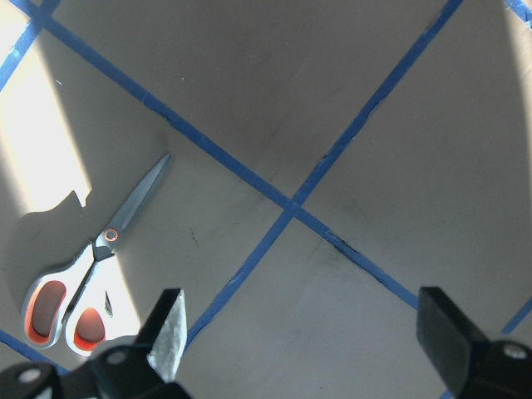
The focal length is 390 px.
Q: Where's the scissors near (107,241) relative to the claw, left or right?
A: left
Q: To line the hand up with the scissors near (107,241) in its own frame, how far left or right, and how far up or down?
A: left by 0.149 metres / down by 0.028 metres
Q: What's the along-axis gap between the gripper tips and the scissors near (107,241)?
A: 0.150 metres
